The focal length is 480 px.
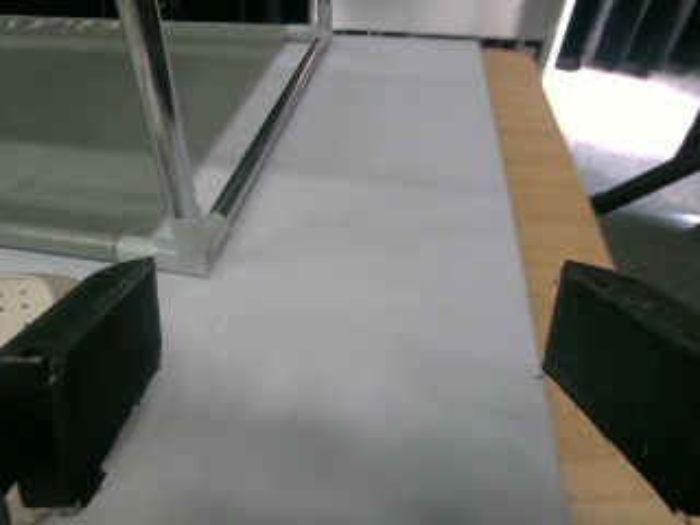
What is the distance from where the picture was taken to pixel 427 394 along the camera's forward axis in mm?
145

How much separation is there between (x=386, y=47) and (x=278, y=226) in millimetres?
237

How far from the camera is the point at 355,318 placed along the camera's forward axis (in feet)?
0.541

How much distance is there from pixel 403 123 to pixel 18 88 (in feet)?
0.828

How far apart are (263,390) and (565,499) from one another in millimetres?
85

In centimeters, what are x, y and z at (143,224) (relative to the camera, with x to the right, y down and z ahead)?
(-8.7, -1.6, 19.3)

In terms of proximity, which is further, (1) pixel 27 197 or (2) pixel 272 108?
(2) pixel 272 108

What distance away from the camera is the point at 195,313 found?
161mm

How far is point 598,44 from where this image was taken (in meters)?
1.928

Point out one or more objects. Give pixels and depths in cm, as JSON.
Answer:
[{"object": "mat", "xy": [368, 272], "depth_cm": 18.2}]

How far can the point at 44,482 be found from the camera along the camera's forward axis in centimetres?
6.2

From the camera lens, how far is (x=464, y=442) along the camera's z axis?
0.134 metres

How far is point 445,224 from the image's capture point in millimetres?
206

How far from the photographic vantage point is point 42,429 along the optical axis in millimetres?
59

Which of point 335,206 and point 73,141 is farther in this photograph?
point 73,141

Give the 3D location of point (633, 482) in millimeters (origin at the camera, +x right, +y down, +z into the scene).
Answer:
(75, 59, 134)

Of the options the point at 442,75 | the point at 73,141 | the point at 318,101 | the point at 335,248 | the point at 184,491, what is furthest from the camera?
the point at 442,75

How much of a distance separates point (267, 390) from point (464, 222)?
113 mm
